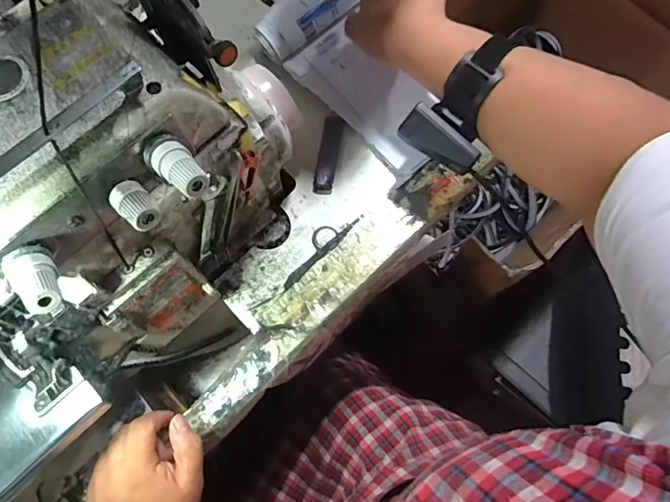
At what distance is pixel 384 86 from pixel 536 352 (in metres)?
0.597

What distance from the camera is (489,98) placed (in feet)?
1.185

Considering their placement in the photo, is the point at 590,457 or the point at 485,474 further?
the point at 485,474

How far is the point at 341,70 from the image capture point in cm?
48.1

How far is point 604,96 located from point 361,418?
0.447 meters

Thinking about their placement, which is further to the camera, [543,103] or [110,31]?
[543,103]

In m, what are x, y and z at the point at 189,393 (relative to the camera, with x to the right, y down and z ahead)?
(-0.152, 0.149, 0.465)

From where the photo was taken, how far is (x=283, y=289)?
43.0cm

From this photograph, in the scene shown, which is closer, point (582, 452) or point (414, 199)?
point (582, 452)

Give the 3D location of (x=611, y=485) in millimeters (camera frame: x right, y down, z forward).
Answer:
(129, 110, 215)

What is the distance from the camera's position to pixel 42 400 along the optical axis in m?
0.312

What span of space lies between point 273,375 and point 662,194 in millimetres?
320

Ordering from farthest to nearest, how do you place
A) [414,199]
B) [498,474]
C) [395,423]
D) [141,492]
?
1. [395,423]
2. [414,199]
3. [141,492]
4. [498,474]

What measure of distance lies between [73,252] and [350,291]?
236 millimetres

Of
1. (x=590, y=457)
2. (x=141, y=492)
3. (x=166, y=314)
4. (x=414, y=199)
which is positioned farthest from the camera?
(x=414, y=199)

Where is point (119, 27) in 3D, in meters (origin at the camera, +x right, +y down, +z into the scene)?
(-0.136, -0.141, 0.278)

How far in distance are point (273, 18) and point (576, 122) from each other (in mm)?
317

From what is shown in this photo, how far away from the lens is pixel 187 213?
1.107 feet

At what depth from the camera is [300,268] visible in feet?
1.426

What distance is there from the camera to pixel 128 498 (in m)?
0.328

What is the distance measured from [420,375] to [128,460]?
0.823 meters

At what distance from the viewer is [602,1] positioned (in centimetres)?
100.6

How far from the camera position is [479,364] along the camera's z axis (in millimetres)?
1022
